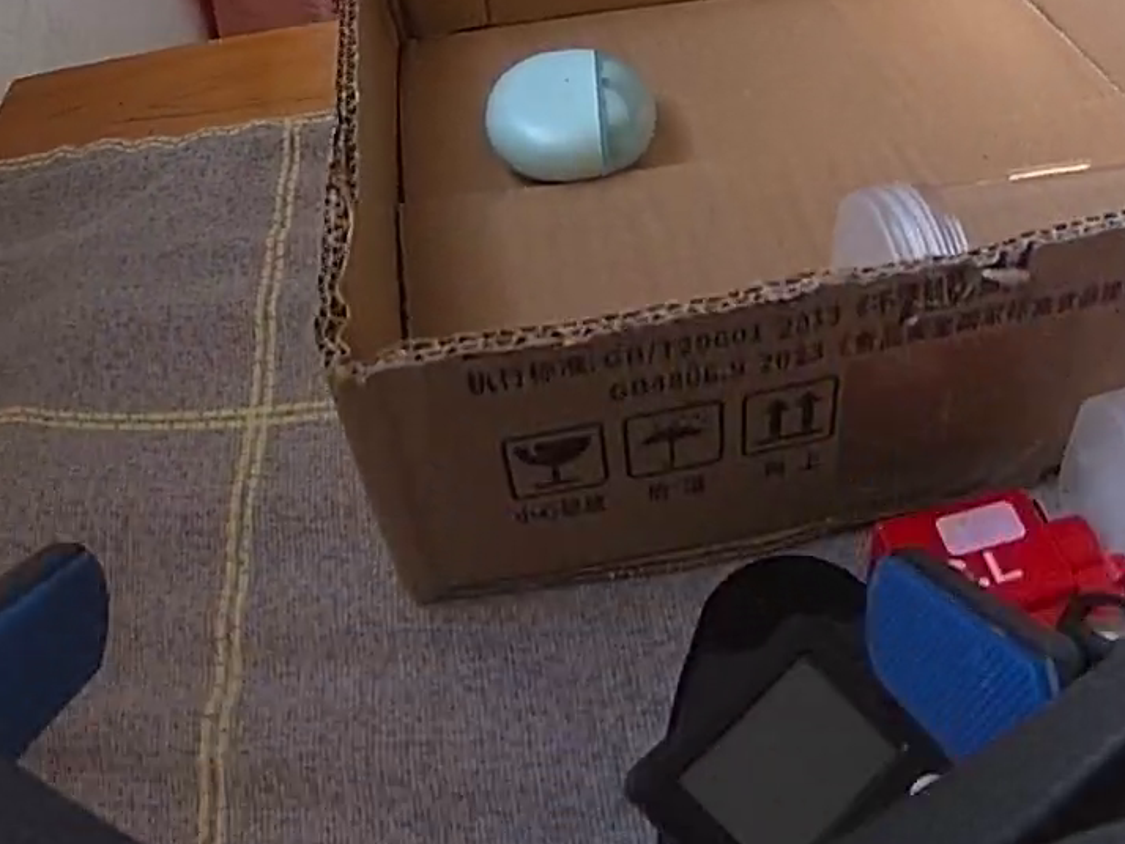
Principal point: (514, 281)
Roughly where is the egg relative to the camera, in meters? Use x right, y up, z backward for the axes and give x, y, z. [0.027, 0.049, -0.343]
